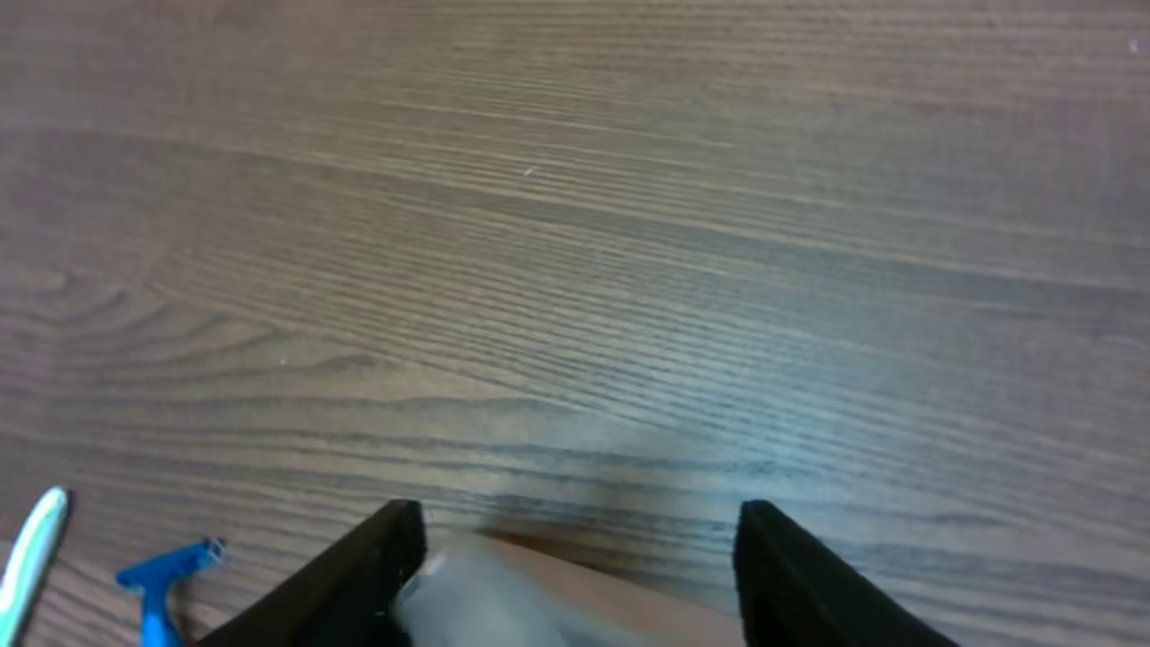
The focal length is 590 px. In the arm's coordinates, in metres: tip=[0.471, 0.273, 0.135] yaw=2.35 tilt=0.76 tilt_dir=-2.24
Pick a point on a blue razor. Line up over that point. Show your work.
Blue razor: at (150, 577)
Where the gripper would land: (615, 526)
Gap right in the picture: about -0.188 m
Gap up in the picture: about -0.022 m
Picture right, in the arm's axes = (cos(yaw), sin(yaw)) = (cos(2.35), sin(2.35)) = (-0.703, 0.711)
Picture up, in the arm's axes = (-sin(yaw), cos(yaw)) = (-0.711, -0.703)
Move = gap right * picture right + gap up * picture up = -0.188 * (-0.703, 0.711) + (-0.022) * (-0.711, -0.703) = (0.148, -0.118) m
Target = tip + move = (0.471, 0.273) + (0.148, -0.118) = (0.619, 0.155) m
Length of the move = sqrt(0.148^2 + (-0.118)^2) = 0.189 m
Already lined up (within 0.02 m)? 0.189 >= 0.02, so no
